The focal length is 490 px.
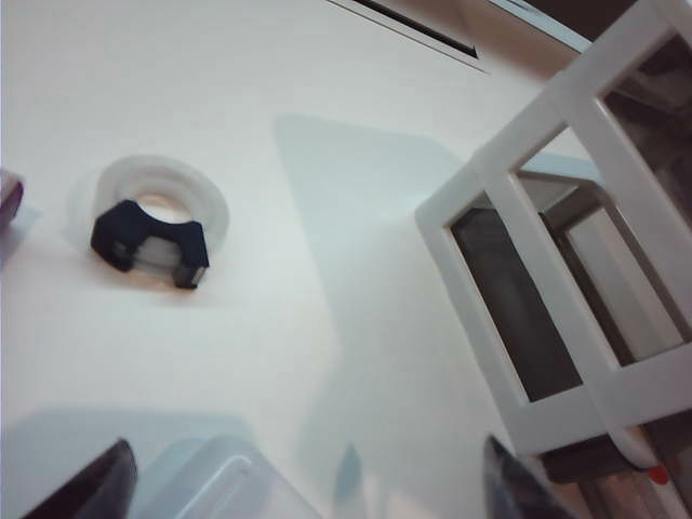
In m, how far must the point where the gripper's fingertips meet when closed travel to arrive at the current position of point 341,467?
0.100

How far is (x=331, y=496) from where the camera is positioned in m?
0.179

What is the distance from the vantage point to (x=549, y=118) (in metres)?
0.222

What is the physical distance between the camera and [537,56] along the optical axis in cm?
56.6

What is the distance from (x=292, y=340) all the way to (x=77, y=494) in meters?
0.126

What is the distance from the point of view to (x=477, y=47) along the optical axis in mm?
482

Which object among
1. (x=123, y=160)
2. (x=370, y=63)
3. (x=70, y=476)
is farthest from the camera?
(x=370, y=63)

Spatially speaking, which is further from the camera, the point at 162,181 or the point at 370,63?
the point at 370,63

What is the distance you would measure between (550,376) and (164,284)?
17.3 cm

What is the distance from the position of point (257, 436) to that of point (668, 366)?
5.90 inches

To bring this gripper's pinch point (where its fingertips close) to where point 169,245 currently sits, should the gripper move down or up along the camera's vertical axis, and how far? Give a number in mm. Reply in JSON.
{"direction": "up", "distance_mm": 43}

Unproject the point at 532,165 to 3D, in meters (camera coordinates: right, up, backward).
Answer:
(0.087, 0.047, -0.243)

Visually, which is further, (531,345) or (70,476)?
(531,345)

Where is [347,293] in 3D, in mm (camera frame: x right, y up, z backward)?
(-4, -15, -232)

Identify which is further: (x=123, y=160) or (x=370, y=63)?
(x=370, y=63)

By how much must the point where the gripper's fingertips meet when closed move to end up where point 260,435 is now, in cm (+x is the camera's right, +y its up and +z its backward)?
(-2.5, -2.4, -8.1)

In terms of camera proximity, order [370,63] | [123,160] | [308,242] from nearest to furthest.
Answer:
[123,160] < [308,242] < [370,63]

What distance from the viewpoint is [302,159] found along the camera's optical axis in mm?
262

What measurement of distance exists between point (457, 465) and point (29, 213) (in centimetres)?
19.6

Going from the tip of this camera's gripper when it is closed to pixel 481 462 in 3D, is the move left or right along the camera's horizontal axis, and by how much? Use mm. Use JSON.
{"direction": "right", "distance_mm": 67}

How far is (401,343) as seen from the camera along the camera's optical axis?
0.768ft

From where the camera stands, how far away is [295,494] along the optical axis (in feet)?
0.506

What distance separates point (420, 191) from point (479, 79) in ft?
0.651

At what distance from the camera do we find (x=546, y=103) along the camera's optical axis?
0.225m

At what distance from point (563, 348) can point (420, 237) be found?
9.8 centimetres

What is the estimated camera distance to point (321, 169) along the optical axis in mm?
267

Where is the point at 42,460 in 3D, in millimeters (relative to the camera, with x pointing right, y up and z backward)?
(-89, -57, -139)
